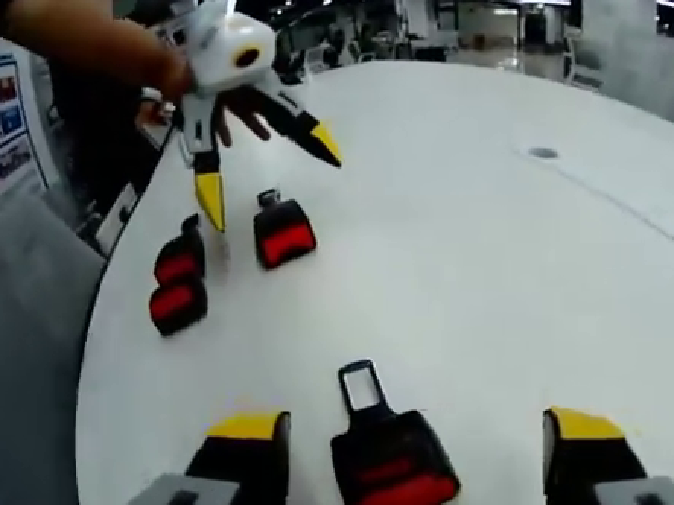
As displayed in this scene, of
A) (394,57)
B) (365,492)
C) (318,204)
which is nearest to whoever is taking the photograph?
(365,492)

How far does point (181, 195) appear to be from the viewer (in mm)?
504

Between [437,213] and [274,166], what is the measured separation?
0.951 feet

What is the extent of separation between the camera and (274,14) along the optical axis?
5160 millimetres

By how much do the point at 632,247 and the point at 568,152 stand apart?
214 mm

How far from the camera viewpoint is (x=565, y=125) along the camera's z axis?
1.414 feet

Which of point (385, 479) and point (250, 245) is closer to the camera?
point (385, 479)

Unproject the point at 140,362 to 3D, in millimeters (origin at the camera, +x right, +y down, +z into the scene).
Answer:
(-175, 88, 228)

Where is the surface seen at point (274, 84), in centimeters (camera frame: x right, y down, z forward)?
(-6.8, -16.3, 28.1)

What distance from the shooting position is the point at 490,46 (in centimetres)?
460.2

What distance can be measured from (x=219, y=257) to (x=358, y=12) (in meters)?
6.618

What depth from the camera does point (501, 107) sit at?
539 mm

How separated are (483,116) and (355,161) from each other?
27.5cm

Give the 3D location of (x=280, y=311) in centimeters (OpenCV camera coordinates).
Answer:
(-4.3, 4.3, 23.5)

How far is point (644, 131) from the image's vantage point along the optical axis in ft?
1.281

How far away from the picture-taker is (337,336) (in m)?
0.204

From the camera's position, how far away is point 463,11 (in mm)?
4498

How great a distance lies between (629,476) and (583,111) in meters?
0.741

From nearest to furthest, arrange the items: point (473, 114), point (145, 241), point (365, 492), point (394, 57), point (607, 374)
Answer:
point (365, 492) < point (607, 374) < point (145, 241) < point (473, 114) < point (394, 57)

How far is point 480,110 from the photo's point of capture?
0.534m

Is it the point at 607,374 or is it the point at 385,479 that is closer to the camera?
the point at 385,479

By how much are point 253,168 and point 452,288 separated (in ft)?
1.312

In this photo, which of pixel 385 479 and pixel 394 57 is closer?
pixel 385 479
